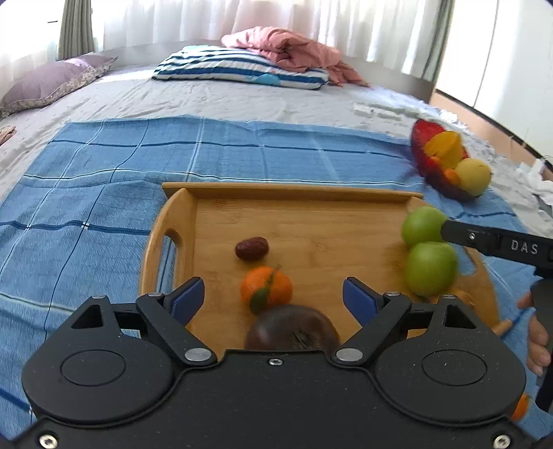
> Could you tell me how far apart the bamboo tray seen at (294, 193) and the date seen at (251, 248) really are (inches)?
About 4.4 in, straight-line.
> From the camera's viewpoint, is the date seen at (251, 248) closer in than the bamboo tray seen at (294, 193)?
yes
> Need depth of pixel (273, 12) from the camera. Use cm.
Roughly 110.8 cm from the viewpoint.
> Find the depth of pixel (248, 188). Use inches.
Roughly 11.8 in.
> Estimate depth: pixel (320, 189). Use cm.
Around 32.0 cm.
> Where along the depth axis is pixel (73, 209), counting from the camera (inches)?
I'd estimate 9.7 in.
